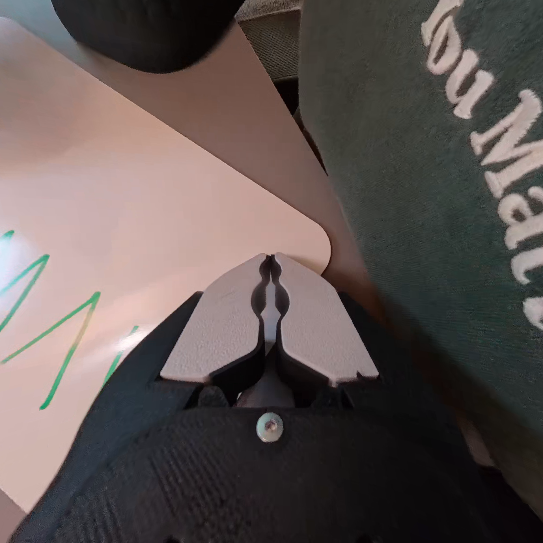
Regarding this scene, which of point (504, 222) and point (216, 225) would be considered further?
point (216, 225)

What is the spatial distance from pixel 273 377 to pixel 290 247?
83 millimetres

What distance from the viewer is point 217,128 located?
16.6cm

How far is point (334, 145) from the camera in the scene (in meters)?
0.123

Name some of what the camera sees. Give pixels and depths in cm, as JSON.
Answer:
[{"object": "grey table", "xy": [223, 97], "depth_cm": 17.0}]

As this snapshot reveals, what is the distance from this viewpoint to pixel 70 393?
0.136m

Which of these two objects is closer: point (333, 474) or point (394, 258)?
point (333, 474)

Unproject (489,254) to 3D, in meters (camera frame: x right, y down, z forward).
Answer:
(0.067, -0.005, 0.070)

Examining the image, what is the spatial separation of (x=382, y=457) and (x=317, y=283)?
0.064 metres

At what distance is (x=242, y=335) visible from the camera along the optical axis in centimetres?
7.6

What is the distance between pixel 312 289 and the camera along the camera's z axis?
0.098 meters

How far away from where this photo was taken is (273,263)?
0.388 feet

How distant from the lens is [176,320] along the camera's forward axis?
0.082 m

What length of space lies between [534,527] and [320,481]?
0.165m

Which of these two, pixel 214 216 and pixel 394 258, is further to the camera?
pixel 214 216

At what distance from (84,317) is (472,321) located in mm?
200

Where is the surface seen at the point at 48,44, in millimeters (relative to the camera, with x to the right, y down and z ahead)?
(-171, -174, 175)

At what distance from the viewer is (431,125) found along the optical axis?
0.072 meters
